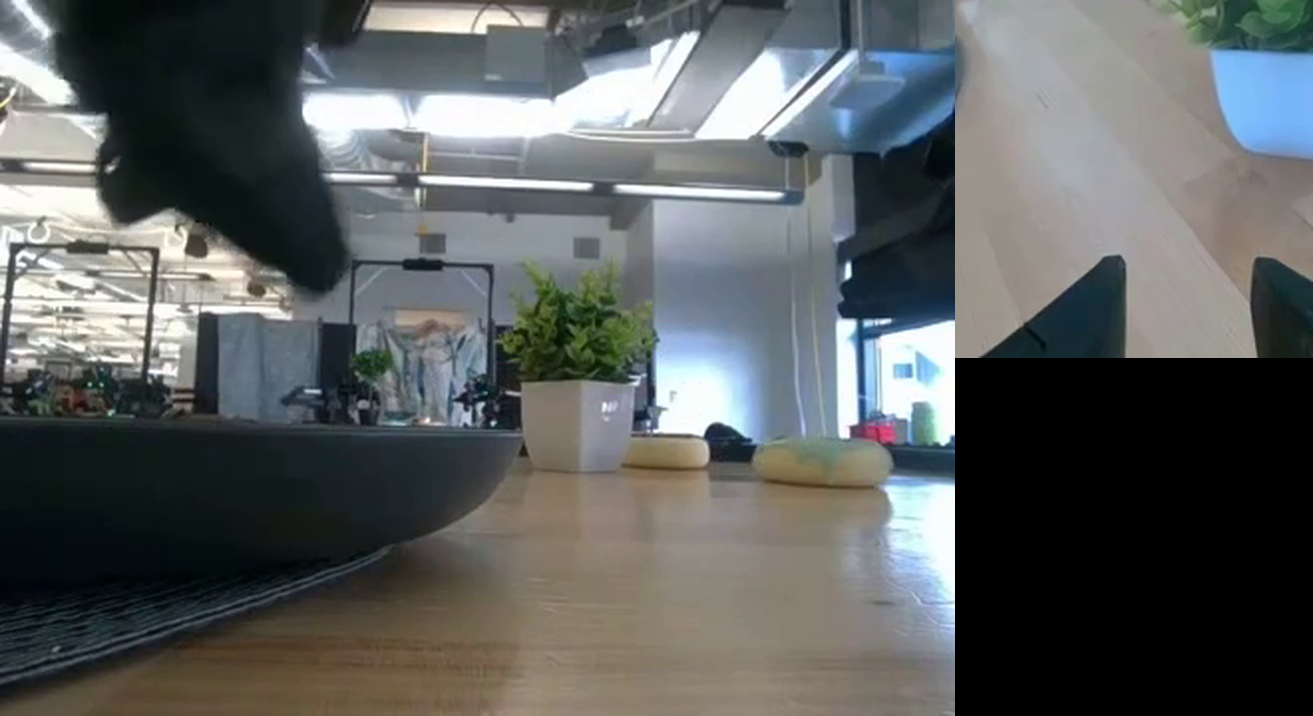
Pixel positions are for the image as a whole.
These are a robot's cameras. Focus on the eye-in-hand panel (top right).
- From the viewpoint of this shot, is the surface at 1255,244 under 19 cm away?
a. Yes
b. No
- b
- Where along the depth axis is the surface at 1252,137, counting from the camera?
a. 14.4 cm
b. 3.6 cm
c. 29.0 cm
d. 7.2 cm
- c
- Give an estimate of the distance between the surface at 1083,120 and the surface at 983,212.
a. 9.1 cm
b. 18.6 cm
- a
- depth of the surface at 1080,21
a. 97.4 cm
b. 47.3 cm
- b
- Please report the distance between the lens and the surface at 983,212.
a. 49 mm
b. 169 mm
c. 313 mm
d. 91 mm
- c
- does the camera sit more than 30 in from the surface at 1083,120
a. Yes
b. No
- b
